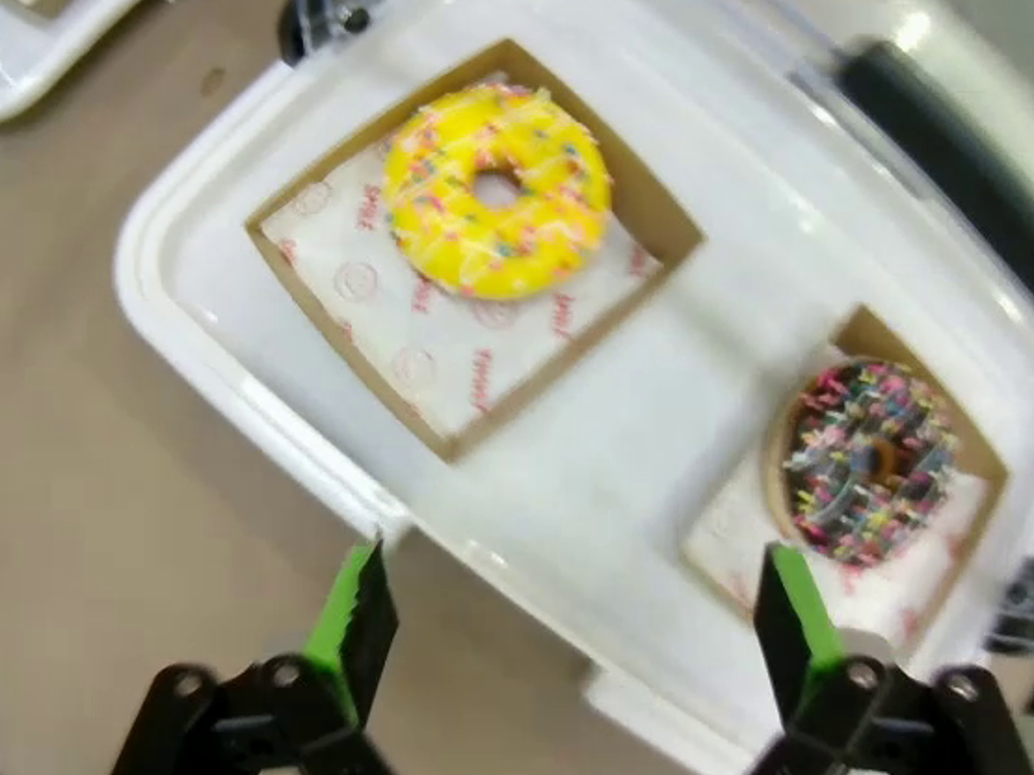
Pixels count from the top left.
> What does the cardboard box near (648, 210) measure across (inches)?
Something like 5.7 inches.
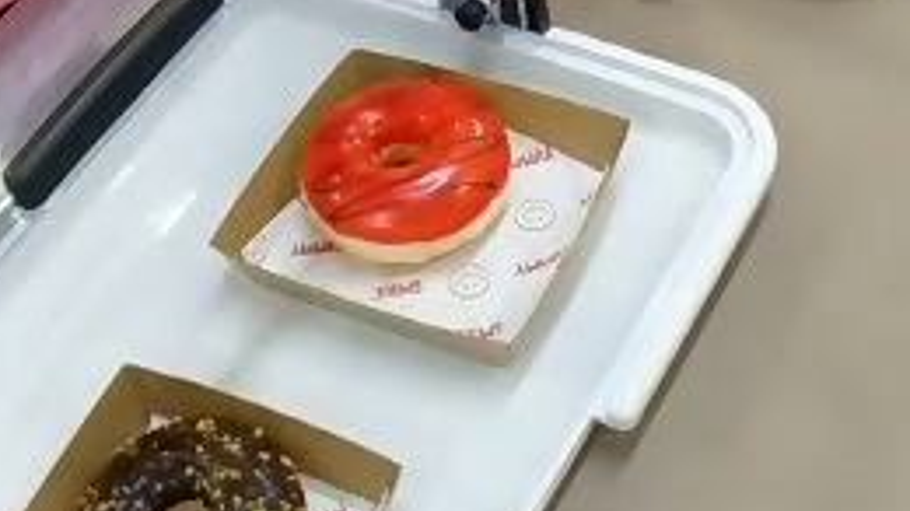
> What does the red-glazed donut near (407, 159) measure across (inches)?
Something like 3.5 inches.
